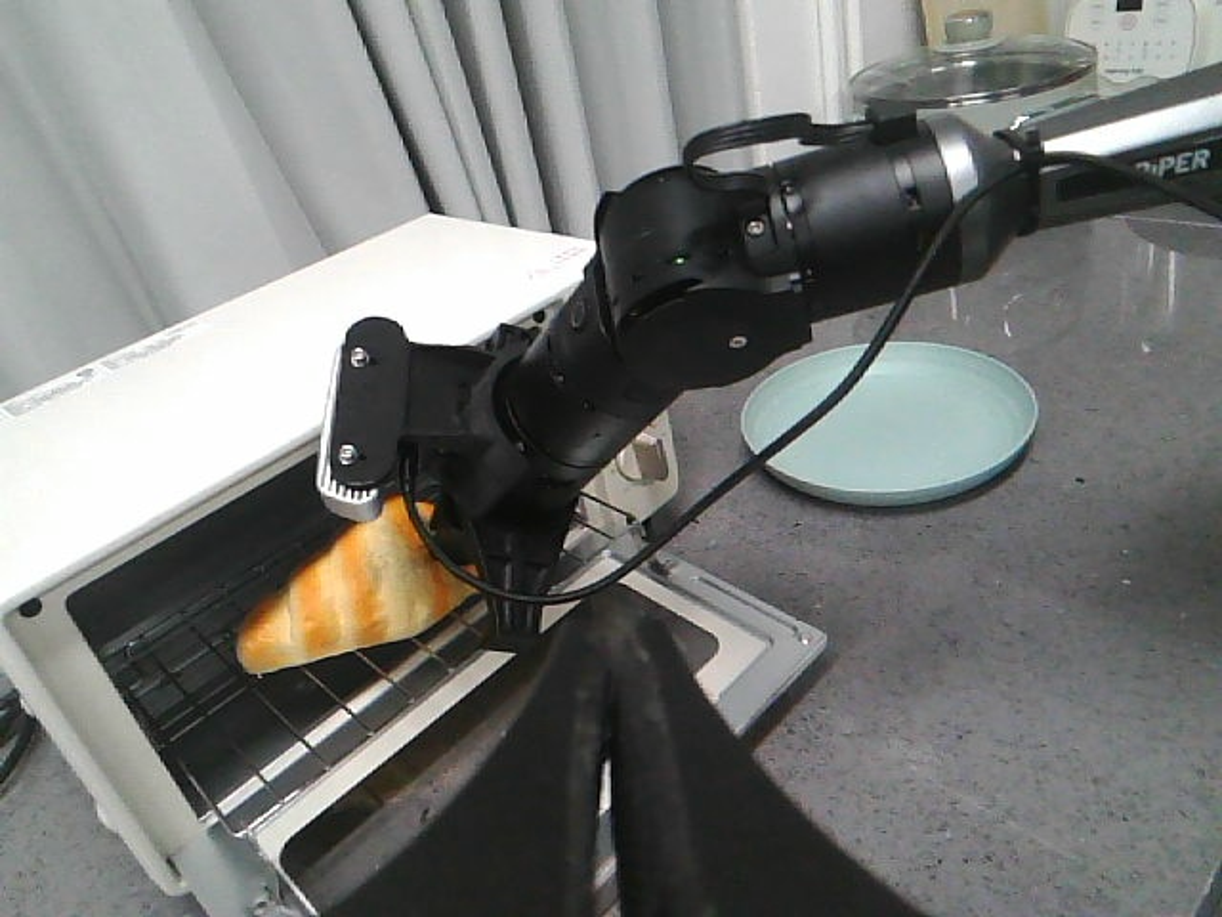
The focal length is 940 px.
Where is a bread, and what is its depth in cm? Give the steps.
Pixel: (375, 591)
Opposite edges: (308, 564), (369, 644)
Size in pixels = sqrt((369 - 308)^2 + (644 - 564)^2) = 101 px
Actual size: about 4.8 cm
Distance = focal length * actual size / size in pixels = 940 * 4.8 / 101 = 44.7 cm
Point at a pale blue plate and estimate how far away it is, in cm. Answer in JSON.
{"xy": [940, 419], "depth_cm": 67.3}
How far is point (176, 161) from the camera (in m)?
0.635
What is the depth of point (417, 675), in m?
0.498
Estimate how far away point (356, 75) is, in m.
0.718
